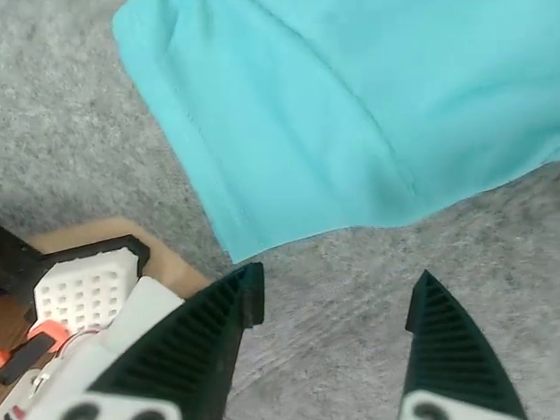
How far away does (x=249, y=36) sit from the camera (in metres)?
0.165

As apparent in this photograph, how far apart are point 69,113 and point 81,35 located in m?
0.037

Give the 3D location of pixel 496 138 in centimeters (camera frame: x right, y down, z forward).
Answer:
(9.4, -3.1, 17.4)

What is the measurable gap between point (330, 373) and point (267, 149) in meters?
0.155

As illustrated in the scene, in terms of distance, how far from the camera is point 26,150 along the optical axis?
20.4 cm

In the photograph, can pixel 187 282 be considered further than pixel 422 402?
Yes

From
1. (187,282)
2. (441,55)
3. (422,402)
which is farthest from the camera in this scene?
(187,282)

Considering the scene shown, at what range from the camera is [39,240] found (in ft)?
0.765

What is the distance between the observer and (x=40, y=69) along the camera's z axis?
0.597 ft

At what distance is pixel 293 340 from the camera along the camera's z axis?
0.248 m

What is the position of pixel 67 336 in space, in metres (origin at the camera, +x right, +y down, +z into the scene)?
(-0.125, 0.075, 0.242)

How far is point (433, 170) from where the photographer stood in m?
0.184

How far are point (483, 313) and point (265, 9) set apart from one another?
191 mm

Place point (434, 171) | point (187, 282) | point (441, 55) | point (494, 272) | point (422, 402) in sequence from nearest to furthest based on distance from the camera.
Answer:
1. point (422, 402)
2. point (441, 55)
3. point (434, 171)
4. point (494, 272)
5. point (187, 282)

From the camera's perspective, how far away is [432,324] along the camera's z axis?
9.9 cm

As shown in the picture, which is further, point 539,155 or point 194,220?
point 194,220

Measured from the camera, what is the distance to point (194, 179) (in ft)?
0.660

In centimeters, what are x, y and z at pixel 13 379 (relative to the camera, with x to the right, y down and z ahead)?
(-15.2, 9.7, 23.3)

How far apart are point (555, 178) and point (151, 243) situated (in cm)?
20.4

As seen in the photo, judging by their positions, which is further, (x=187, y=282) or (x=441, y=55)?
(x=187, y=282)

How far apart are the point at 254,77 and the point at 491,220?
131 millimetres

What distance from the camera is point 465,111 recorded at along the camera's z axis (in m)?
0.170

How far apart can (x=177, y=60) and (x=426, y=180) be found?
4.86 inches
